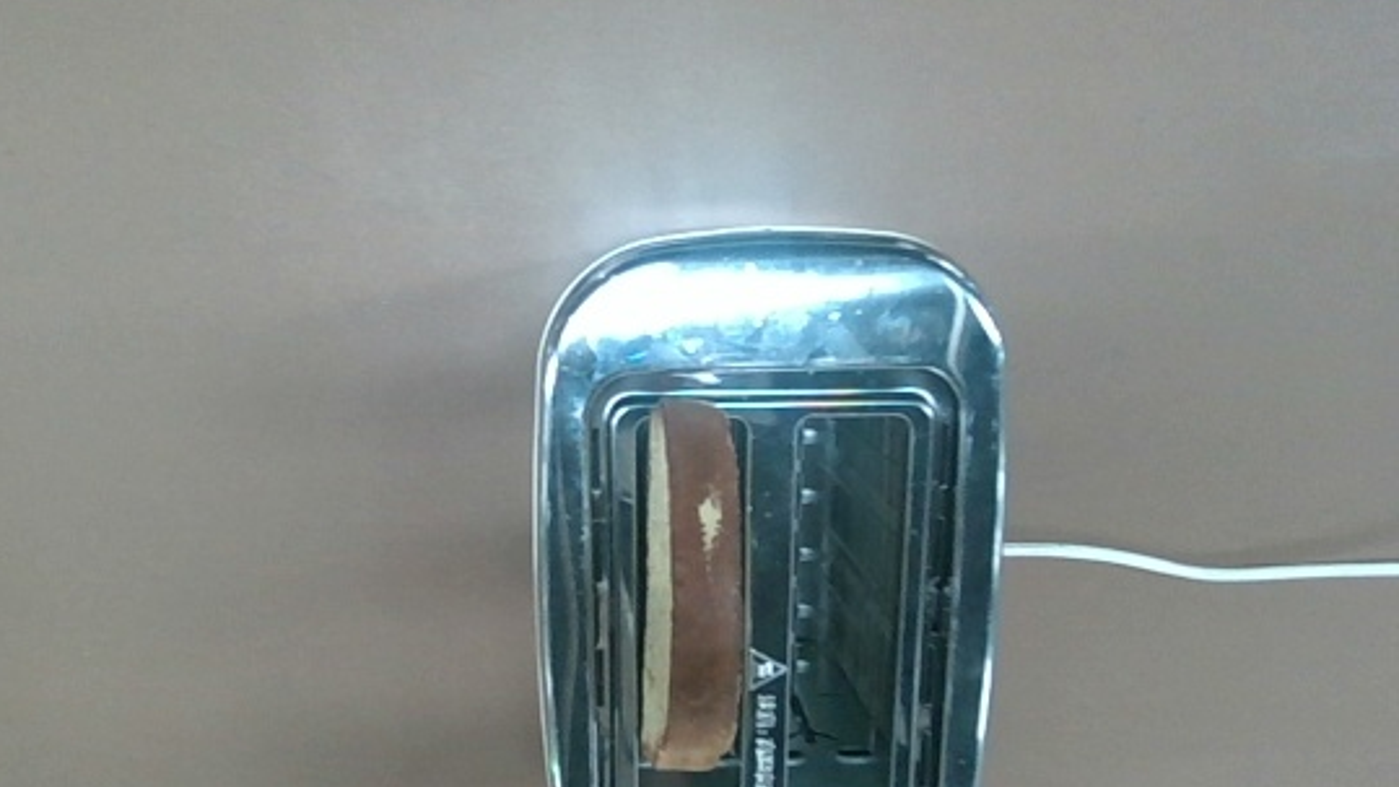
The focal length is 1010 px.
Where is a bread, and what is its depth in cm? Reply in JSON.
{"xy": [691, 523], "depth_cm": 26.5}
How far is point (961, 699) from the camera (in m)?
0.346
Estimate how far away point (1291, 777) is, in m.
0.539
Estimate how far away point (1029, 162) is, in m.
0.479
